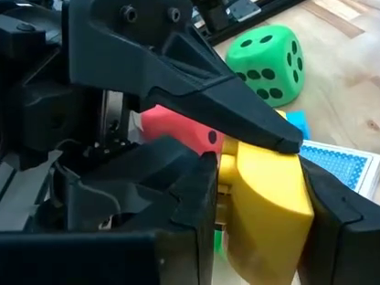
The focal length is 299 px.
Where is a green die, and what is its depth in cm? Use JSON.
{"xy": [266, 64], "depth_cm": 33.7}
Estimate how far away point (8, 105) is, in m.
0.108
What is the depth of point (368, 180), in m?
0.237
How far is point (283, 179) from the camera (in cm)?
8.3
